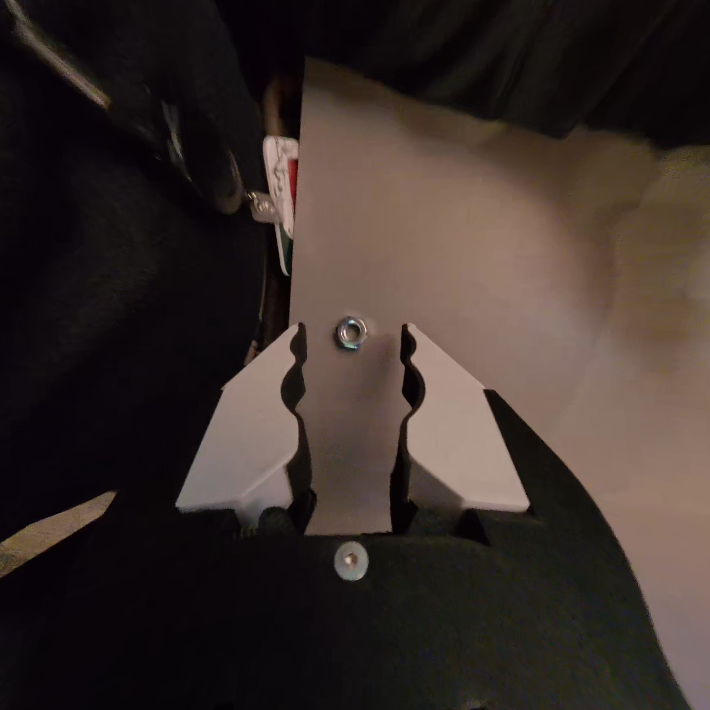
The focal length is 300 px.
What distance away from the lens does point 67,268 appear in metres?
0.081

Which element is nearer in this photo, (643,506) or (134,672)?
(134,672)

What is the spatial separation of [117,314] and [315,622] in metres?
0.099

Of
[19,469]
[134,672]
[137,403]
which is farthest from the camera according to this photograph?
[137,403]

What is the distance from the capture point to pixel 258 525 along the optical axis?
6.6 centimetres

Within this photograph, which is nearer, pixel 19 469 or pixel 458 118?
pixel 19 469

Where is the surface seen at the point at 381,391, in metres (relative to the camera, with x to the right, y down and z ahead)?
(0.015, 0.021, 0.172)

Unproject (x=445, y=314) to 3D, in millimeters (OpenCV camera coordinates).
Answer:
(50, -23, 165)

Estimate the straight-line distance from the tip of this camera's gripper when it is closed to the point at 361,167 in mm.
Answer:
94

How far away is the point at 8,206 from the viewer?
0.068m

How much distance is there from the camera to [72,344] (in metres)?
0.085

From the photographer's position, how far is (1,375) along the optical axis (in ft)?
0.245

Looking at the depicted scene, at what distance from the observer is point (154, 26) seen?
93mm

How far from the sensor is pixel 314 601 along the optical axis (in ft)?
0.147

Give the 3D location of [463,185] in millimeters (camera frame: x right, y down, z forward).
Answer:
(59, -92, 162)

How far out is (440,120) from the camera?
0.534ft

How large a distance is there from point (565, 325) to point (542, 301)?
0.017 m

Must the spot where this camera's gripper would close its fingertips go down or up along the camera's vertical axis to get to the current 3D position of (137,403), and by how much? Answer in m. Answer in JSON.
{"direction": "down", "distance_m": 0.033}

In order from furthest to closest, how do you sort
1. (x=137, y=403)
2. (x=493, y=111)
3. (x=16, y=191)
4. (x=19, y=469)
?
1. (x=493, y=111)
2. (x=137, y=403)
3. (x=19, y=469)
4. (x=16, y=191)

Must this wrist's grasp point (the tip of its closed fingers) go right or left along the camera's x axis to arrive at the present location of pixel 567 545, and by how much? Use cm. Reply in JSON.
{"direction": "right", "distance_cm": 3.9}

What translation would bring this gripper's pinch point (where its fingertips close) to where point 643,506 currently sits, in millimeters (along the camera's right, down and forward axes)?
(147, 92, 0)

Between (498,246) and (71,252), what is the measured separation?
0.176 m

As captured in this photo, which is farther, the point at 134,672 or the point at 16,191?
the point at 16,191

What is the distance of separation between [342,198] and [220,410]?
0.462 ft

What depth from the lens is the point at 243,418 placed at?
3.20 inches

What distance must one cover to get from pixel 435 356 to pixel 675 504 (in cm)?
15.9
